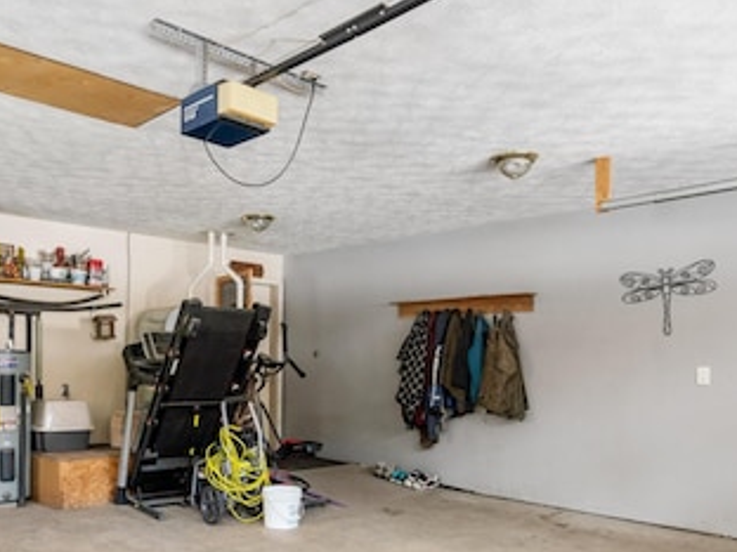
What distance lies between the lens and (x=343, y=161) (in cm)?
441

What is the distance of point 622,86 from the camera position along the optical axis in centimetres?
338

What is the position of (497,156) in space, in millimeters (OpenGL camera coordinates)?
(778, 709, -4382)

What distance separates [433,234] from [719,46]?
399 centimetres

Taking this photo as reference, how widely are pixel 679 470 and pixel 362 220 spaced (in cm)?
327

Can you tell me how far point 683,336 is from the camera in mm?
5243

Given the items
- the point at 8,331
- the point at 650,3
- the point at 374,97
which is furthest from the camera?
the point at 8,331

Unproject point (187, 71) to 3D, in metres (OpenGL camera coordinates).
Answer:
(-0.81, 0.89, -3.08)

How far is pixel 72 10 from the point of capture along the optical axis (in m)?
2.55

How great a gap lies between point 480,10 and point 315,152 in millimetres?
1762

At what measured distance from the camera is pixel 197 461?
5.16 meters

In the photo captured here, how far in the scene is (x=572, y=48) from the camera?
2972 millimetres

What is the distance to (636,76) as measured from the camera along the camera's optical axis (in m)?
3.27

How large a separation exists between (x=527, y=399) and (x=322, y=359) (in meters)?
2.65

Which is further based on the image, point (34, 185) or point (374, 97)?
point (34, 185)

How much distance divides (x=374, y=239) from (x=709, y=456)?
12.1ft

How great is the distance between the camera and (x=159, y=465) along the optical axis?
521cm

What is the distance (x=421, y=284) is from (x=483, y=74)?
3.88 metres

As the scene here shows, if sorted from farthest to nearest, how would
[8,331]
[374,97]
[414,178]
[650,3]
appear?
[8,331] → [414,178] → [374,97] → [650,3]

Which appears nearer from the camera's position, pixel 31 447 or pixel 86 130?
pixel 86 130

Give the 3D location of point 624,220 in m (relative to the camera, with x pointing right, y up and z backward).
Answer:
(2.03, 0.41, -5.68)

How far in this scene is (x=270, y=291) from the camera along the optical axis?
815 centimetres

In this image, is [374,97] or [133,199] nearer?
[374,97]
